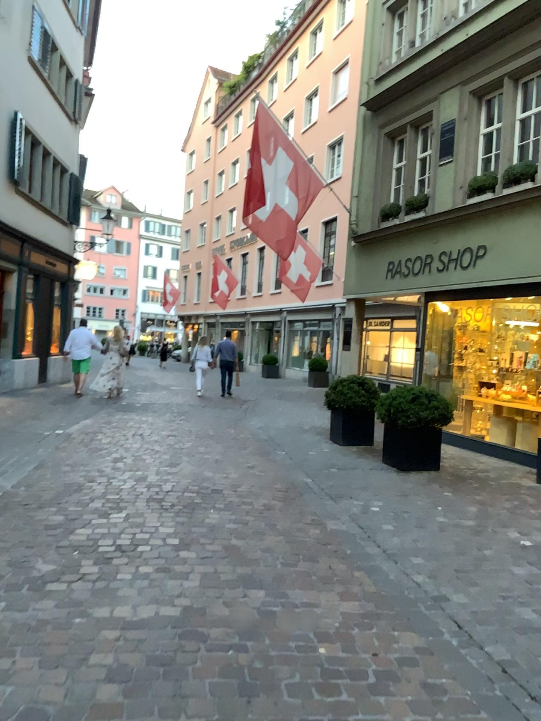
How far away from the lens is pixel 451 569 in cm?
384

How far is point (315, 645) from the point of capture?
271cm

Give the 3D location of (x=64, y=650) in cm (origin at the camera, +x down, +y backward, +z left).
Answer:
(122, -246, 84)

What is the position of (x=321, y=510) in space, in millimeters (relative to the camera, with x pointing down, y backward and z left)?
(1271, -4867, -418)

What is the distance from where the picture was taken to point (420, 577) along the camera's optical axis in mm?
3676

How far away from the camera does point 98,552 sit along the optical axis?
363 cm

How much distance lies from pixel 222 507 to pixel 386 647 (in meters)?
2.18

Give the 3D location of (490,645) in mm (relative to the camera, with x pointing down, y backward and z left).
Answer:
(1391, -2865, -1051)

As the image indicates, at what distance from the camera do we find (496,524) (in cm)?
478

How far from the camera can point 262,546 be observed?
392 cm

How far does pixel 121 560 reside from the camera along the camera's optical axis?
3510 mm

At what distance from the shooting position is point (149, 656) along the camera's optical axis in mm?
2465

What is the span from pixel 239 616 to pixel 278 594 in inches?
14.5

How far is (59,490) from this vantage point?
16.3 feet
